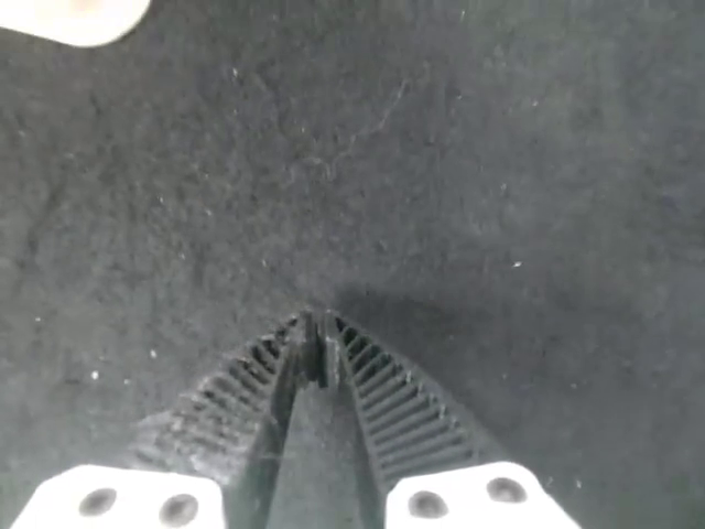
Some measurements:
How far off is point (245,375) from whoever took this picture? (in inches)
Approximately 4.1 in

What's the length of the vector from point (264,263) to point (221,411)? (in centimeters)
Approximately 5.5 cm

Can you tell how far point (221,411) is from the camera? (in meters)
Approximately 0.093 m

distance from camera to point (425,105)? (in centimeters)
Approximately 14.0 cm

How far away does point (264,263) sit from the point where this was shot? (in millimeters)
Approximately 142 mm

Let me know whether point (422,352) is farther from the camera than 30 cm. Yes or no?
No

